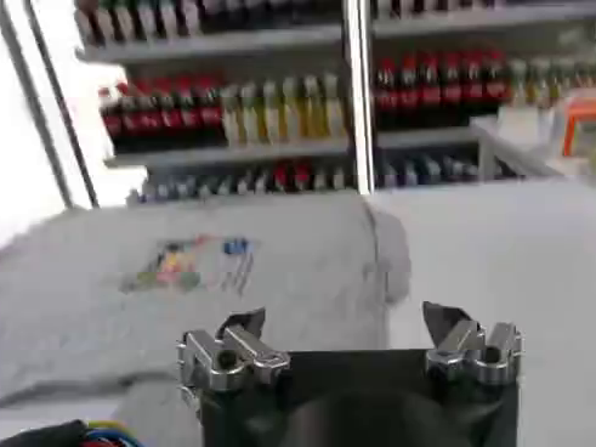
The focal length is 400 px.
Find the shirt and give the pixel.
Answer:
(125, 304)

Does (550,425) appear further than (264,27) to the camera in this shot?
No

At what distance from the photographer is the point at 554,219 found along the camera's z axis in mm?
390

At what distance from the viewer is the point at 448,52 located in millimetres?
1159

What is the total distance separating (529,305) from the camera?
293mm

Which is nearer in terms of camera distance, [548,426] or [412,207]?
[548,426]

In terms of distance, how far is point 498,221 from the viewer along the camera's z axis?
399 millimetres

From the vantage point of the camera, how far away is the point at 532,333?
27.0 cm

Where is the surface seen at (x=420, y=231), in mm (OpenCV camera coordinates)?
(126, 8, 403)

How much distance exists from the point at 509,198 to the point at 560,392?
0.861 feet

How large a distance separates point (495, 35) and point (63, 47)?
1.37 m

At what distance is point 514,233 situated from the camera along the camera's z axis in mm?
378

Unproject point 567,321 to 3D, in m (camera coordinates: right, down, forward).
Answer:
(0.198, 0.072, 0.275)

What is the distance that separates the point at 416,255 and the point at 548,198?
0.627 feet

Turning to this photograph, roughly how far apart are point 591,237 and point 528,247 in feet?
0.21

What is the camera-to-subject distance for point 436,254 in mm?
365

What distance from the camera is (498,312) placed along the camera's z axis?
291 millimetres
